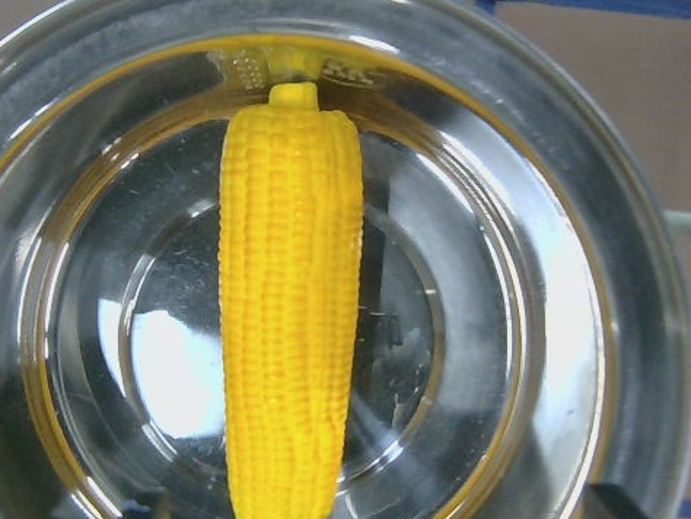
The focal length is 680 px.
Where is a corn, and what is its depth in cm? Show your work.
Location: (292, 347)
Edge pixels: (220, 328), (356, 331)
Size in pixels = √((356 − 220)² + (331 − 328)²) = 136 px
Real size ≈ 4.6 cm
Depth = focal length × real size ÷ size in pixels = 680 × 4.6 ÷ 136 = 23.0 cm
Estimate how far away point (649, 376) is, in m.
0.193
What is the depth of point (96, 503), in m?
0.252
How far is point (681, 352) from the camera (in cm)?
18.9
